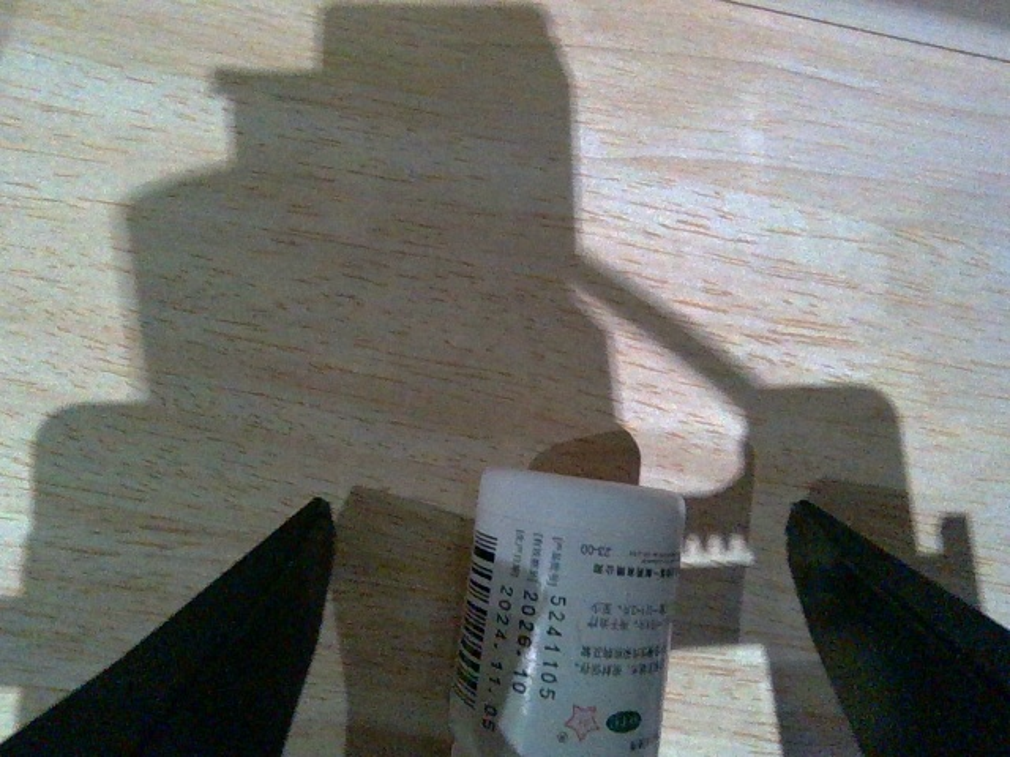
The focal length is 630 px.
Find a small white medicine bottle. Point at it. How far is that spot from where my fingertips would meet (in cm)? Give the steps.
Where the fingertips would meet: at (554, 527), depth ≈ 10.0 cm
Small white medicine bottle: at (567, 623), depth ≈ 8.0 cm
Forward = object depth − fingertip depth = 8.0 − 10.0 = -2.0 cm
Right of the fingertips ≈ 0.0 cm
Down from the fingertips ≈ 0.8 cm
Total distance = √(forward² + right² + down²) = √((-2.0)² + 0.0² + 0.8²) = 2.2 cm
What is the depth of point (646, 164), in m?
0.12
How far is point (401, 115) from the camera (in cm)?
11.3
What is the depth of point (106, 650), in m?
0.10
